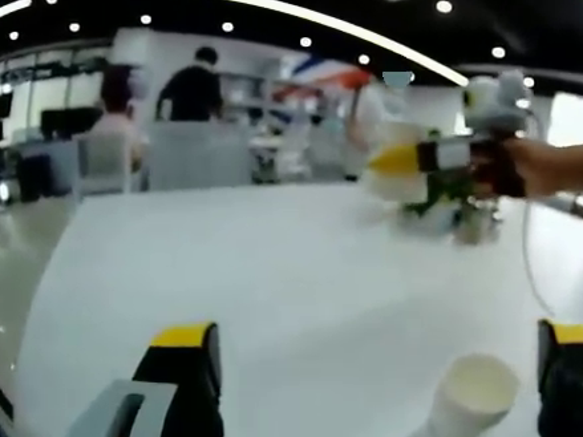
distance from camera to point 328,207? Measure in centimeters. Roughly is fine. The distance between the lens and point 328,207 is 98 cm.
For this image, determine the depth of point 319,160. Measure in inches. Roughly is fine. Point 319,160 lies at roughly 110 in from the camera.
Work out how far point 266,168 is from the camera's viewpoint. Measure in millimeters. Point 266,168 is at a depth of 2894 mm.
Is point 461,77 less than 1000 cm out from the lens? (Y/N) Y
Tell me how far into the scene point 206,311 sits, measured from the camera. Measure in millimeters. Looking through the camera, point 206,311 is about 422 mm away.
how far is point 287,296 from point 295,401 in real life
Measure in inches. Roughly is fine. The segment joining point 295,401 and point 287,296 has a length of 8 in.
